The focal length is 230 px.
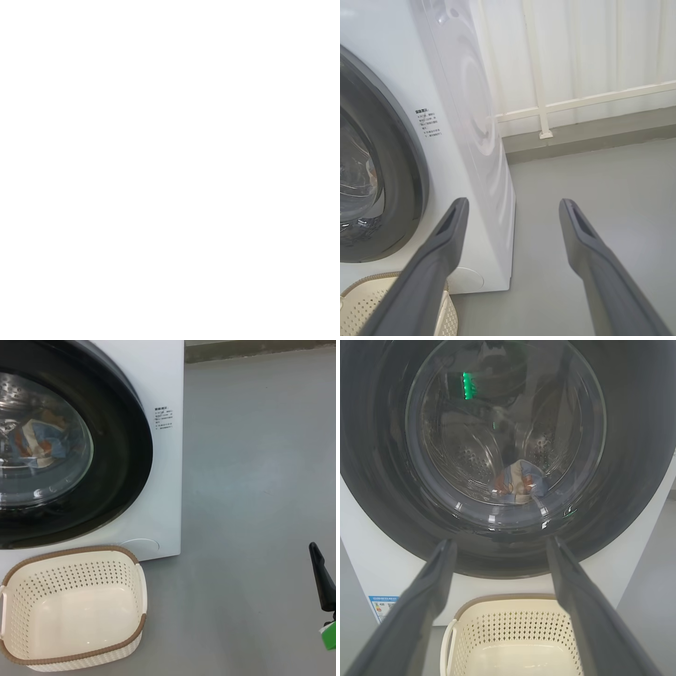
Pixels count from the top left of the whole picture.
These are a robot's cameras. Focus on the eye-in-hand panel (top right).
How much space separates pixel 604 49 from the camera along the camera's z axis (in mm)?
1235

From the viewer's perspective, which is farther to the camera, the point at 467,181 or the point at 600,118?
the point at 600,118

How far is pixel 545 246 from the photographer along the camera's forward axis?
71.7 cm

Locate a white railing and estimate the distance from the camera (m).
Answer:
[628,91], 1.271 m

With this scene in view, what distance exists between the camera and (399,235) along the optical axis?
0.443 metres

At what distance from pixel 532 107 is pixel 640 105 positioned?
63.8cm

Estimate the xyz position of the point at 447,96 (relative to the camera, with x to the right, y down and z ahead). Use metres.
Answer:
(-0.102, -0.118, 0.388)

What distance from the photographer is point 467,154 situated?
435 mm

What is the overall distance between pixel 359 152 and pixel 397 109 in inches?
5.32

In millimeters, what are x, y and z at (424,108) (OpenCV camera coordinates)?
(-133, -93, 366)

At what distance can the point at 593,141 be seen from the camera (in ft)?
3.984

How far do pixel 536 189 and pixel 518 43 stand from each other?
79.2cm

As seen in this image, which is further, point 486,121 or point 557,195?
point 557,195

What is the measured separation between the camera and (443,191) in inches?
17.20

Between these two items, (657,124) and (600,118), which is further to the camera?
(600,118)

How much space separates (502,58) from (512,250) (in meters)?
1.043

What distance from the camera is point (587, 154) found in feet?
3.973

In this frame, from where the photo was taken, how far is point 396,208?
1.378 feet
